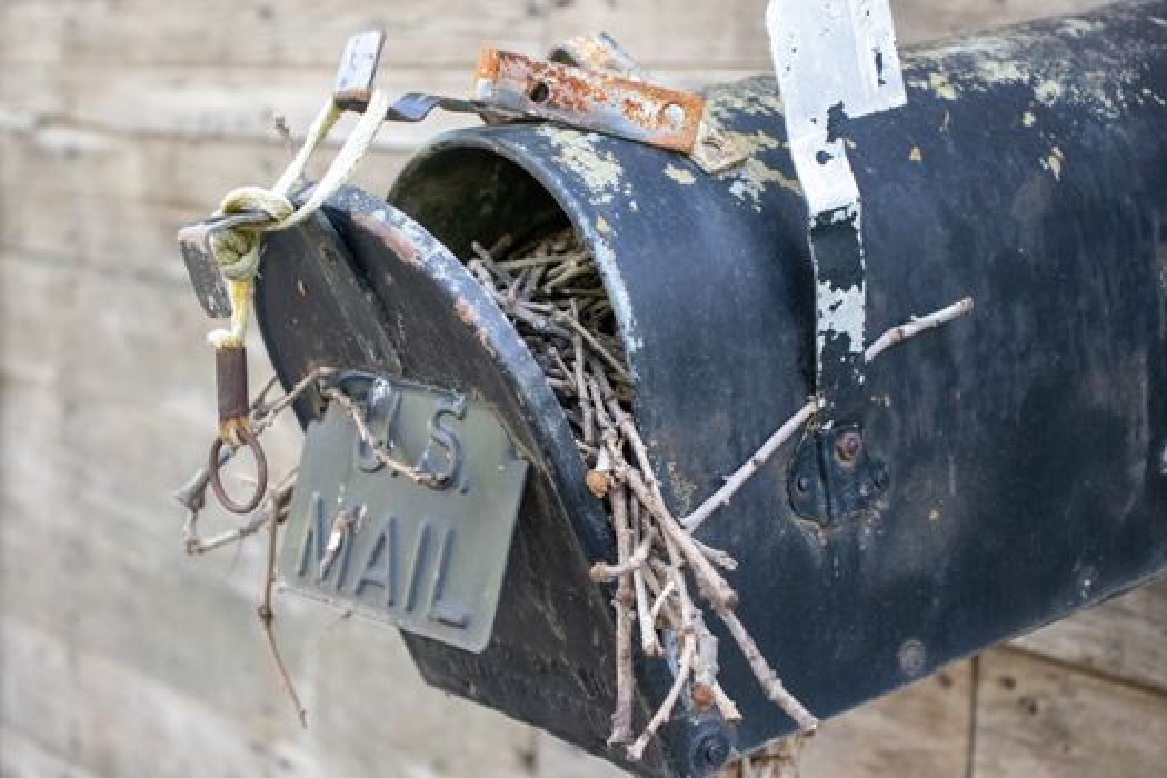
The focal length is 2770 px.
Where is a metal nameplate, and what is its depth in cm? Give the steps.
Location: (403, 514)
Edges: (383, 376), (427, 636)
Span in pixels = sqrt((427 - 383)^2 + (636 - 376)^2) = 264 px
Physical span ≈ 7.3 cm
Depth = focal length * physical span / span in pixels = 2770 * 7.3 / 264 = 76.6 cm
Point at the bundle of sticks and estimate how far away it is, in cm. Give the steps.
Location: (627, 487)
Edges: (534, 243), (725, 719)
Span in pixels = sqrt((725 - 534)^2 + (719 - 243)^2) = 513 px
Physical span ≈ 13.5 cm
Depth = focal length * physical span / span in pixels = 2770 * 13.5 / 513 = 72.9 cm
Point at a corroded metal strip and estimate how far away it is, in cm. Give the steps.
Location: (590, 101)
Edges: (479, 74), (699, 125)
Span in pixels = sqrt((699 - 479)^2 + (125 - 74)^2) = 226 px
Physical span ≈ 6.2 cm
Depth = focal length * physical span / span in pixels = 2770 * 6.2 / 226 = 76.0 cm
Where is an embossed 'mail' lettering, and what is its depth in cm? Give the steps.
Location: (385, 565)
Edges: (301, 539), (470, 612)
Span in pixels = sqrt((470 - 301)^2 + (612 - 539)^2) = 184 px
Physical span ≈ 5.1 cm
Depth = focal length * physical span / span in pixels = 2770 * 5.1 / 184 = 76.8 cm
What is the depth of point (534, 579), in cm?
76.4
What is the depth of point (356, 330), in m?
0.778
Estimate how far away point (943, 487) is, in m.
0.784
